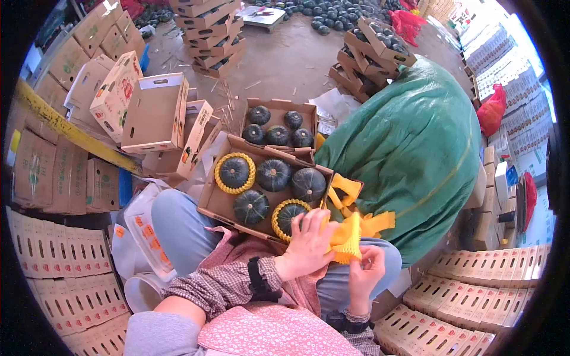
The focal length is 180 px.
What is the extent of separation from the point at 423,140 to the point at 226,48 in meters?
1.052

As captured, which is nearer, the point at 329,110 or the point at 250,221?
the point at 250,221

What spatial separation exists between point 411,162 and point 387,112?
21.3 cm

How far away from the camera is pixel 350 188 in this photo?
63.0 cm

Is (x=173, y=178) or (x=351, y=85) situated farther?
(x=351, y=85)

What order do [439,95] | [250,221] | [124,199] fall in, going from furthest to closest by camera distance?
[124,199]
[439,95]
[250,221]

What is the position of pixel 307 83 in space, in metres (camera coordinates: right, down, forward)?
(0.137, -0.494, 0.969)

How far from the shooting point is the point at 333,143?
70.7 cm

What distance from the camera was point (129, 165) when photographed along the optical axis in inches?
22.64

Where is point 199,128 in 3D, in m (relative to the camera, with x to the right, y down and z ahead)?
(-0.325, -0.155, 0.639)

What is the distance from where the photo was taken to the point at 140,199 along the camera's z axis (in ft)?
1.914

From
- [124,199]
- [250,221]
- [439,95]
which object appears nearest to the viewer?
[250,221]

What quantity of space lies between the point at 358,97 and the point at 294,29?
790 mm

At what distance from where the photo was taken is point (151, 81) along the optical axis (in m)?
0.568

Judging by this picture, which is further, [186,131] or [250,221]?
[186,131]

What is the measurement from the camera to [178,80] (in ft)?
1.965

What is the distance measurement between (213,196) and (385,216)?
610 millimetres

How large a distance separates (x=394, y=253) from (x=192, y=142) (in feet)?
2.398

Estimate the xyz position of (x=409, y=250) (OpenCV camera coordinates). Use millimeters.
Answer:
(527, 341, 574)

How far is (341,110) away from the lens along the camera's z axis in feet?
2.876

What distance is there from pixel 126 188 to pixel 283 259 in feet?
2.898

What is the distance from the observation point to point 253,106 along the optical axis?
2.462 ft

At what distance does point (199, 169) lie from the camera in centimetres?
76.9
